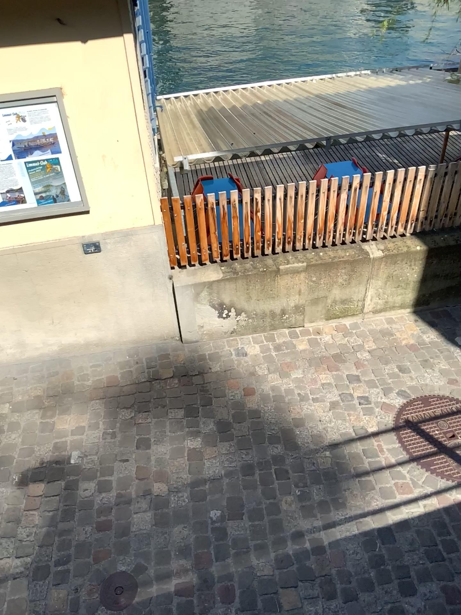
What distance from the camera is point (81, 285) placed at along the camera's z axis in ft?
11.7

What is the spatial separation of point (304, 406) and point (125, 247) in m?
1.66

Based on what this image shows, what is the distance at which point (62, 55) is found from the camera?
2.73 metres

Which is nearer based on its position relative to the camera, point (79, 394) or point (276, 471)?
point (276, 471)

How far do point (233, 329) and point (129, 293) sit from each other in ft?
2.88

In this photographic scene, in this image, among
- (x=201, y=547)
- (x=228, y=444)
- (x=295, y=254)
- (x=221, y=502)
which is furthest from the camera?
(x=295, y=254)

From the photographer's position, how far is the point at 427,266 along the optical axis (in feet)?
13.6

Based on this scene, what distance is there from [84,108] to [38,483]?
222 centimetres

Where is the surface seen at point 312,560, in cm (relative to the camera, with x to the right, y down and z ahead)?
(43, 134, 270)

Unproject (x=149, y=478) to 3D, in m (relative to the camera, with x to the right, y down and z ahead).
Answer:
(-0.50, 1.05, 3.12)

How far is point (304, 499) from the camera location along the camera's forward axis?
299 centimetres

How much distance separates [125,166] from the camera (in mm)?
3160

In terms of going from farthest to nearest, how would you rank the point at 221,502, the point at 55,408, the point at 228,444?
the point at 55,408 > the point at 228,444 > the point at 221,502

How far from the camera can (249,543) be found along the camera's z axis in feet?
9.11

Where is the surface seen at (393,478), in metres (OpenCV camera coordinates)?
(0.99, 1.05, 3.11)

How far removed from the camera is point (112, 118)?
2977mm

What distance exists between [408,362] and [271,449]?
1385 millimetres

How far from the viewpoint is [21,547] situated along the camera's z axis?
277 cm

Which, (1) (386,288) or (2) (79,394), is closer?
(2) (79,394)

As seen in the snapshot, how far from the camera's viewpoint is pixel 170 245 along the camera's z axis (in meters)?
3.52

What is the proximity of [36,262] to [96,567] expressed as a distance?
1896mm

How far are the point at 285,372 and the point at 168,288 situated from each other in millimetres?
1090
